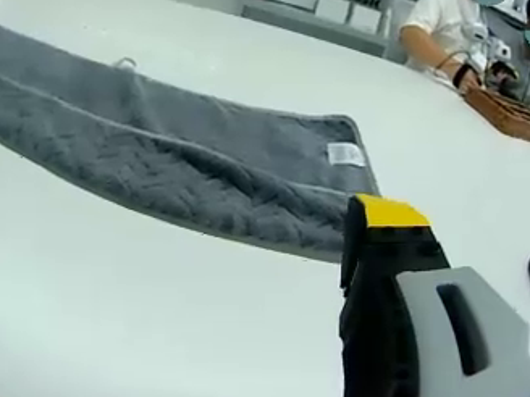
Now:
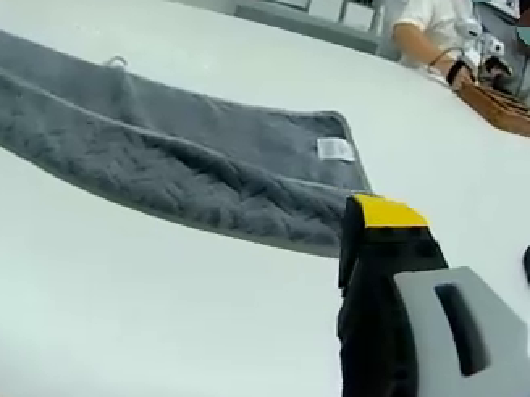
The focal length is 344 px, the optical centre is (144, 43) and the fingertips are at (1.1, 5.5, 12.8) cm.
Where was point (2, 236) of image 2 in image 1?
[5, 237]
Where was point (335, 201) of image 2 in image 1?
[344, 206]
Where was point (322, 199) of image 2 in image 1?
[334, 205]
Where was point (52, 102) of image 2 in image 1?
[61, 106]
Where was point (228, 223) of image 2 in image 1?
[241, 230]
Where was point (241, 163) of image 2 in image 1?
[254, 169]
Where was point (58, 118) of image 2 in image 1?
[67, 121]
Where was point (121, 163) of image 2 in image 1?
[133, 168]
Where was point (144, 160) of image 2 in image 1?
[156, 165]
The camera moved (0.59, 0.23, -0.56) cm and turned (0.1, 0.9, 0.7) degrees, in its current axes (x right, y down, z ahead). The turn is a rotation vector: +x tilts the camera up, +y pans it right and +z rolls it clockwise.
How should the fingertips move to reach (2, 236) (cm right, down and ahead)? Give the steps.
Same point in image 1: (5, 237)
Lens distortion: too large to triangulate
Depth ~ 19.5 cm
Right of the camera ~ -9.8 cm
Down from the camera ~ 13.3 cm
From the fingertips = (right, down, depth) - fingertips = (-9.8, 13.3, 19.5) - (1.1, 5.5, 12.8) = (-10.9, 7.8, 6.7) cm
Would closing now pinch that exact spot? no
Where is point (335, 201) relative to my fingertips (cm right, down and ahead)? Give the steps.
Same point in image 1: (344, 206)
Lens distortion: too large to triangulate
Depth ~ 26.0 cm
Right of the camera ~ 17.9 cm
Down from the camera ~ 14.8 cm
From the fingertips = (right, down, depth) - fingertips = (17.9, 14.8, 26.0) - (1.1, 5.5, 12.8) = (16.8, 9.3, 13.2) cm
Would closing now pinch that exact spot? no
